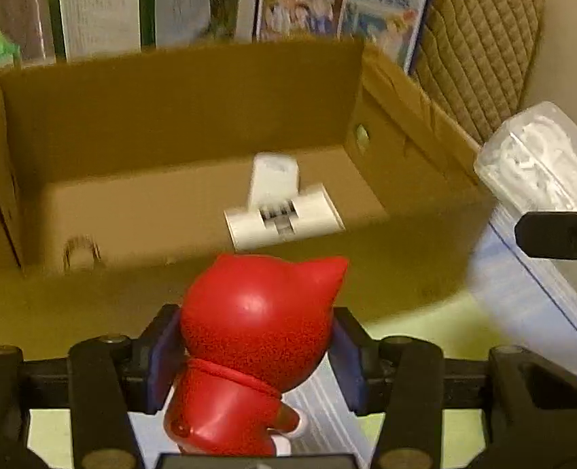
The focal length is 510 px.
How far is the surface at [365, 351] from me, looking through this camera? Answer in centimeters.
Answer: 11.3cm.
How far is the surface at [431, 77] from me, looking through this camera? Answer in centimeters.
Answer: 80.8cm.
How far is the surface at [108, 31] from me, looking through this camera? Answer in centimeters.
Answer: 44.2cm.
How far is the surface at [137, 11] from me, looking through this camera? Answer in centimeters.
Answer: 42.1cm.
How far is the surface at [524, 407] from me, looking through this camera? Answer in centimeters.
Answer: 7.4cm.
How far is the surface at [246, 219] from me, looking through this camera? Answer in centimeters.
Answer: 41.5cm.
